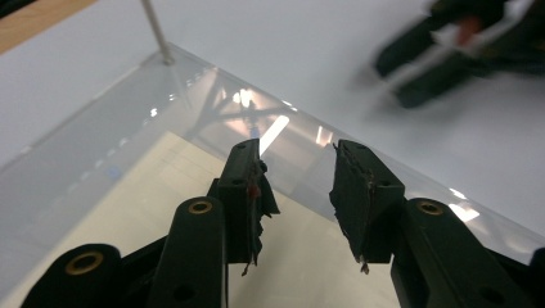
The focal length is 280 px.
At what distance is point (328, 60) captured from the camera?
0.734 ft

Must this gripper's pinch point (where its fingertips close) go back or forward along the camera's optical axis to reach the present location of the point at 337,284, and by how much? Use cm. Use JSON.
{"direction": "forward", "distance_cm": 2.7}

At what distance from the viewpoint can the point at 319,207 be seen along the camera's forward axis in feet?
0.53

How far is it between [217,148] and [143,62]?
11.0 cm

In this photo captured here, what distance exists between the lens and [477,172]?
6.75 inches

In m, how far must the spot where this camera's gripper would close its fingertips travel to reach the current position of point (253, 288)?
0.07

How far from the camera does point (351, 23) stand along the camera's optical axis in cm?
25.0

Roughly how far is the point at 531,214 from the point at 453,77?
0.299ft

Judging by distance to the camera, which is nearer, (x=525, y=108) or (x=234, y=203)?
(x=234, y=203)

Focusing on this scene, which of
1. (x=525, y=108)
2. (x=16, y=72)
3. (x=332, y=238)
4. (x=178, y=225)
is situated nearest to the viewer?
(x=178, y=225)

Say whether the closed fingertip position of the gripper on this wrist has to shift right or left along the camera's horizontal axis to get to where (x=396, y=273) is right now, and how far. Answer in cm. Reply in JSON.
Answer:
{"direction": "right", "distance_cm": 2.2}

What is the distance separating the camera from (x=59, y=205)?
0.16m

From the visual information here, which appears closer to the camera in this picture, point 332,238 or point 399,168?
point 332,238

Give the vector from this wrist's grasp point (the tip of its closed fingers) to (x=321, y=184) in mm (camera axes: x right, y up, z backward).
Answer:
(20, -12, -55)

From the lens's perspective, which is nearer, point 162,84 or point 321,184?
point 321,184

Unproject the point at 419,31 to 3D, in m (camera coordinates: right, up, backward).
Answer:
(0.095, 0.078, -0.177)

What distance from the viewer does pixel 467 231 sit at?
0.06 metres

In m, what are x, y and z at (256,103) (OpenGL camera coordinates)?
(-0.011, 0.036, -0.201)

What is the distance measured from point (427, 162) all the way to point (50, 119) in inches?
10.20

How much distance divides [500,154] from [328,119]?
0.368ft

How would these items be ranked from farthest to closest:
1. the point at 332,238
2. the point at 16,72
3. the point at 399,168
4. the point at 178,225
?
the point at 16,72, the point at 399,168, the point at 332,238, the point at 178,225

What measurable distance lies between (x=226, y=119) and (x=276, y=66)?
65 mm

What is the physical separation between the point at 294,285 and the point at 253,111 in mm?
115

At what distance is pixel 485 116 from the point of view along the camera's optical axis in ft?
0.64

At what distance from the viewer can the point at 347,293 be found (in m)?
0.14

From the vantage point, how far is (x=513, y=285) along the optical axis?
0.162ft

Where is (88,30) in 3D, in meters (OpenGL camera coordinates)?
(-0.166, 0.112, -0.250)
